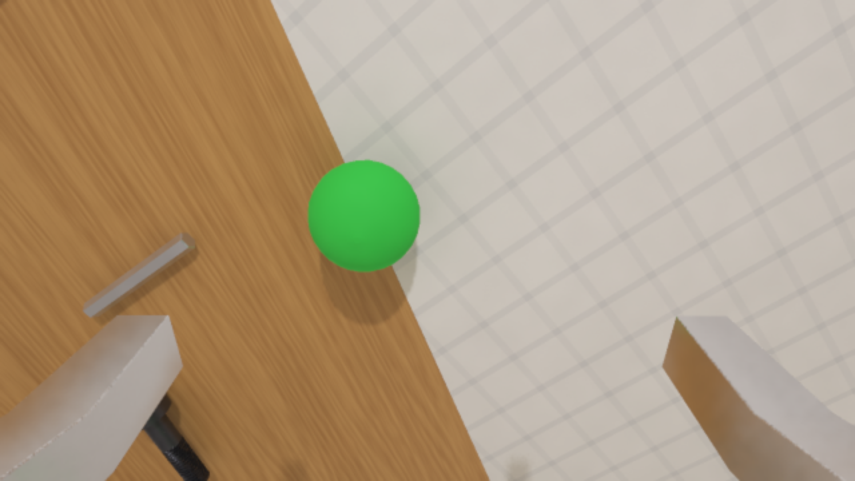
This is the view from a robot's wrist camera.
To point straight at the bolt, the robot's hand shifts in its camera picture down.
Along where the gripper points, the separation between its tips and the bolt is 102 millimetres.
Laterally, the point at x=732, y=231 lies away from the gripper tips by 135 millimetres right.
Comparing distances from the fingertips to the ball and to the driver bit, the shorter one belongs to the ball.
